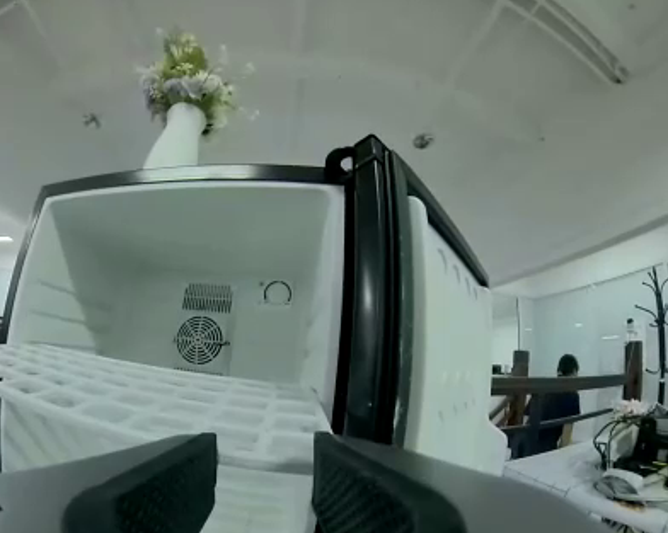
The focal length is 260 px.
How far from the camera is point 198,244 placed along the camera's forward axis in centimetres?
32.2

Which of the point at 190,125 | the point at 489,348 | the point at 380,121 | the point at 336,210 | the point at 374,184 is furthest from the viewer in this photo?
the point at 380,121

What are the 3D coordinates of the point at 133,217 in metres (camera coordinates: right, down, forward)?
(-0.238, -0.071, 0.254)

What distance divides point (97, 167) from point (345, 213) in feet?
10.089

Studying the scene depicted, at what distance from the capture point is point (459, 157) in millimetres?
2687

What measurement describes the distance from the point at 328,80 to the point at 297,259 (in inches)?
98.29

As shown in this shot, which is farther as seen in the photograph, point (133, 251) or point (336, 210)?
point (133, 251)

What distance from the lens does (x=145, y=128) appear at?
6.591ft

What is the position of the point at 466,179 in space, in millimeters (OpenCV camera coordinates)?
(1456, -955, 2812)

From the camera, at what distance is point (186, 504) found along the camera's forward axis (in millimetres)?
58

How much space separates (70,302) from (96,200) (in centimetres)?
16.0

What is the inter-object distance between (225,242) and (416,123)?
272.7 centimetres

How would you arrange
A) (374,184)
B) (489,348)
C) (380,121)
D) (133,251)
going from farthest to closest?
1. (380,121)
2. (489,348)
3. (133,251)
4. (374,184)

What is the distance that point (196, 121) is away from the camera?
0.400 m

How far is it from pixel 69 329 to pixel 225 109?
1.543ft

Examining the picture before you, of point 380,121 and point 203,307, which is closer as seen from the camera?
point 203,307

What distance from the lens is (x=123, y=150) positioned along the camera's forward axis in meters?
1.988

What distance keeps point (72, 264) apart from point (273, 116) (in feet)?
8.778

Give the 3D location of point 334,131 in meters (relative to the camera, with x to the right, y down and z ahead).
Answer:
(0.054, -1.346, 2.540)

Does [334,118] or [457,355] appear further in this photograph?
[334,118]

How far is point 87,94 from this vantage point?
1601 mm

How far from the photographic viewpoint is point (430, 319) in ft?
0.620

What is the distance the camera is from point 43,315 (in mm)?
187
